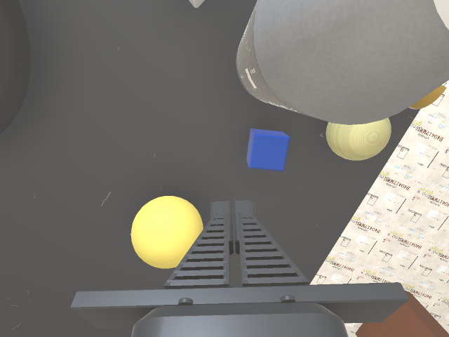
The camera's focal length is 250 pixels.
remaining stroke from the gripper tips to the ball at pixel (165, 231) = 19 millimeters
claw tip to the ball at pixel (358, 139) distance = 104 millimeters
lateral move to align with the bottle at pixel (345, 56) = Right by 22 millimeters
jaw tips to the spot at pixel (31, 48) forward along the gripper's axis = 117 millimeters
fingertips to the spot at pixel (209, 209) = 103 millimeters
